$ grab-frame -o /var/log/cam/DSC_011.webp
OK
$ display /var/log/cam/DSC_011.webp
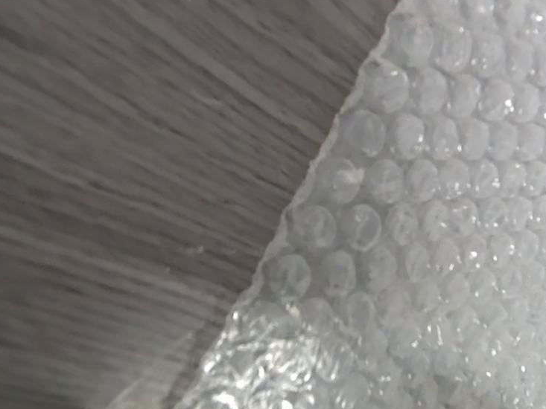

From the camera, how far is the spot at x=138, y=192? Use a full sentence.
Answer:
The depth at the spot at x=138, y=192 is 8.4 cm.
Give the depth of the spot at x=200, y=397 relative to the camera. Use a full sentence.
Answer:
In camera coordinates, the spot at x=200, y=397 has a depth of 9.8 cm.
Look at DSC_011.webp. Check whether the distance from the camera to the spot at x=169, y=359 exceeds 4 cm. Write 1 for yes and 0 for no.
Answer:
1
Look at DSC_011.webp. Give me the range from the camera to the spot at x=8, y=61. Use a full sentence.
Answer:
The spot at x=8, y=61 is at a depth of 7.2 cm.
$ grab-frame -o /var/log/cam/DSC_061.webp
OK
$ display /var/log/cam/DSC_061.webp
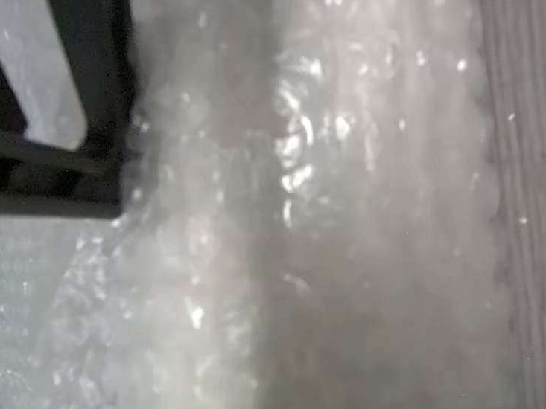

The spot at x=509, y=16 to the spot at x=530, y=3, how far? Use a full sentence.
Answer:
A string stretched from the spot at x=509, y=16 to the spot at x=530, y=3 would measure 0.4 cm.
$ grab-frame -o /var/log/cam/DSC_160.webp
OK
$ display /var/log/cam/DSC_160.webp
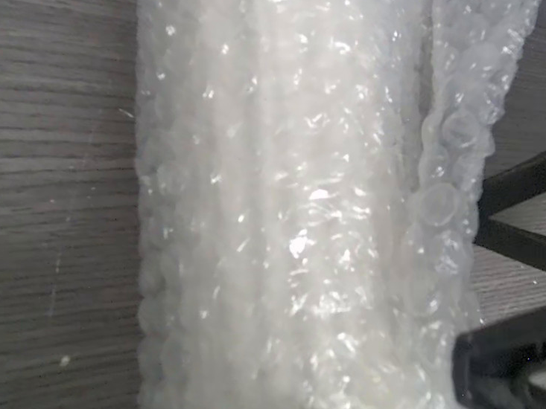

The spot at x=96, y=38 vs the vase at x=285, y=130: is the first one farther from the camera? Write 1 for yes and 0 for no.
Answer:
1
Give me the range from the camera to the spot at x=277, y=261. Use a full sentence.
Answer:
The range from the camera to the spot at x=277, y=261 is 10.3 cm.
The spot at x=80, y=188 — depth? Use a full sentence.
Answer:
The estimated depth of the spot at x=80, y=188 from the camera is 15.1 cm.
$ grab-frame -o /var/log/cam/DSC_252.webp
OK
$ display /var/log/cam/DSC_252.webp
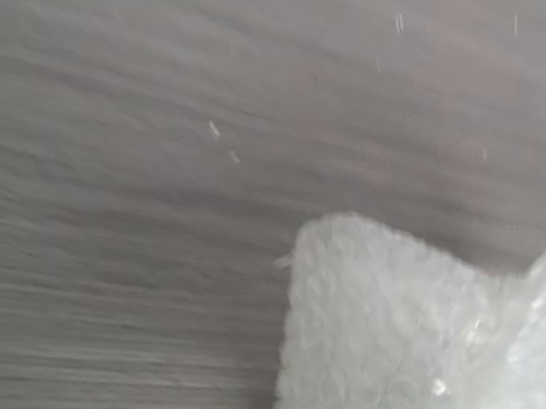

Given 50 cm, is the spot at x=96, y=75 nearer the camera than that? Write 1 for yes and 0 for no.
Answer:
1
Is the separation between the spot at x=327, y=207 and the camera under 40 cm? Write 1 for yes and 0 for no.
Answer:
1
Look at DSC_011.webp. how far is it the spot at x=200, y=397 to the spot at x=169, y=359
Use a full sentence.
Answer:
The actual distance between the spot at x=200, y=397 and the spot at x=169, y=359 is close to 1.1 cm.
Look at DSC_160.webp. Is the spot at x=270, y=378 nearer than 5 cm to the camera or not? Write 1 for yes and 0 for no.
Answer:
0
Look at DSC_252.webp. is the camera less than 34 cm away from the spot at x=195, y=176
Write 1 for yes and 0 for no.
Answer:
1
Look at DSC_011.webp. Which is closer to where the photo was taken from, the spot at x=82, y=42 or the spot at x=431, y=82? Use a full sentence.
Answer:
Depth-wise, of the spot at x=82, y=42 and the spot at x=431, y=82, the nearer is the spot at x=82, y=42.
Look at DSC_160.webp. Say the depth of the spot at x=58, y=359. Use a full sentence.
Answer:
From where the picture was taken, the spot at x=58, y=359 is about 13.8 cm away.
